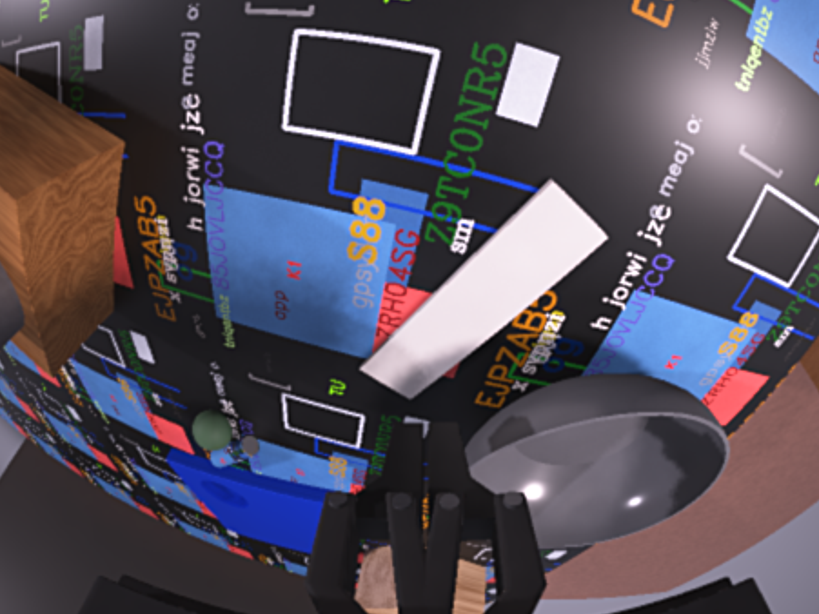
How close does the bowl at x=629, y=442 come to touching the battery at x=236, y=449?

Approx. 13.3 cm

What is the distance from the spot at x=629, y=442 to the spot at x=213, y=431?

Approx. 23.4 cm

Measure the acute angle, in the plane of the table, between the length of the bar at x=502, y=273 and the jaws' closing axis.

Approx. 52°

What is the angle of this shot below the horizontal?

Approx. 52°

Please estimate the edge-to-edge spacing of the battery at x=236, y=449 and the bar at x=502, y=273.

Approx. 11.4 cm

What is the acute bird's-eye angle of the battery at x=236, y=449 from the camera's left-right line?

Approx. 39°

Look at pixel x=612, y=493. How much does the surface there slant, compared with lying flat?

Approx. 52°

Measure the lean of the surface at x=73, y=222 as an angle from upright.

Approx. 0°

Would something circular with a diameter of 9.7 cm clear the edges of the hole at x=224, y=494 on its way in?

No

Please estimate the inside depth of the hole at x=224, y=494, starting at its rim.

Approx. 1.0 cm

